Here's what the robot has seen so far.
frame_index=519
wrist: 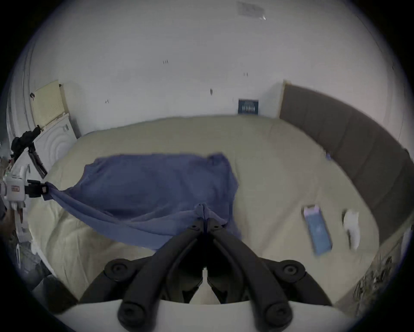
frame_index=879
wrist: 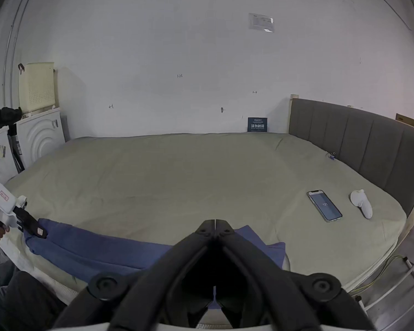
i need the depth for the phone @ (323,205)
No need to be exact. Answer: That's 40 centimetres.
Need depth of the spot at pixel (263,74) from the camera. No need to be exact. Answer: Its depth is about 108 centimetres.
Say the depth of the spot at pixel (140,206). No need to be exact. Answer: Looks like 44 centimetres.
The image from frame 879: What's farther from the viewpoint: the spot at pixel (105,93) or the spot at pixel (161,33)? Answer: That's the spot at pixel (105,93).
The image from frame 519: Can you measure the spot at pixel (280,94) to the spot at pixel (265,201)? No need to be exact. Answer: Looks like 101 centimetres.
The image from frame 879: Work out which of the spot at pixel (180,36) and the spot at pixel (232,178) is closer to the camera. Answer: The spot at pixel (232,178), by the look of it.
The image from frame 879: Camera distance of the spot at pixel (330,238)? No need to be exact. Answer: About 30 centimetres from the camera.
